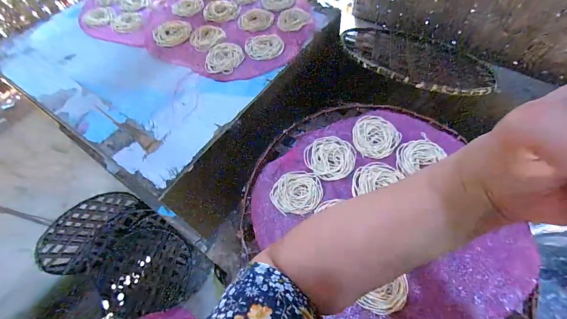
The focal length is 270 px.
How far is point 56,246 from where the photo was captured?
3.425 ft

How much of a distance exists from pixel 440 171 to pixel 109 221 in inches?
53.80

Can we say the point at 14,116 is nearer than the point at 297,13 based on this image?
No

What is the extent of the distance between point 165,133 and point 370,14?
0.663m

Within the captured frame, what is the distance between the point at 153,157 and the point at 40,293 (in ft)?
5.256

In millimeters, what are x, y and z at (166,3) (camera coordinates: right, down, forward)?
(-268, -357, 617)

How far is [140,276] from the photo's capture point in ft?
3.882

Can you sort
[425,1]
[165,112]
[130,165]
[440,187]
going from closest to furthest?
[440,187]
[130,165]
[165,112]
[425,1]

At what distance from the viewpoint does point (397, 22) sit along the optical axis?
0.732 m

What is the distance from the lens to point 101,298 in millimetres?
1184

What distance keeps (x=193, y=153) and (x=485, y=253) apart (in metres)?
0.417

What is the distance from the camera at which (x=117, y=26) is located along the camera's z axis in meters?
0.592

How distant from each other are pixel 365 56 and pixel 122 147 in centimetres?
47.0

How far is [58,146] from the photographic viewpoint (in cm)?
85.2

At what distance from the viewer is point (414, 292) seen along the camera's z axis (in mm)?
322

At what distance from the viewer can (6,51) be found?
56.6 cm

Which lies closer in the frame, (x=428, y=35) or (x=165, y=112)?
(x=165, y=112)

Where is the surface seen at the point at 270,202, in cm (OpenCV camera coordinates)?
(-1.9, 6.3, 39.3)

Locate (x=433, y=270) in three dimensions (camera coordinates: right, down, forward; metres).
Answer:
(0.186, 0.138, 0.332)

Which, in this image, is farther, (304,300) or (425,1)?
(425,1)

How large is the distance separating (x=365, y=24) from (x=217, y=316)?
83.8 cm

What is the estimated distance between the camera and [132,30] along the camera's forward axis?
581 millimetres

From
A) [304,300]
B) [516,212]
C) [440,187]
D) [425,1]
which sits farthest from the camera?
[425,1]
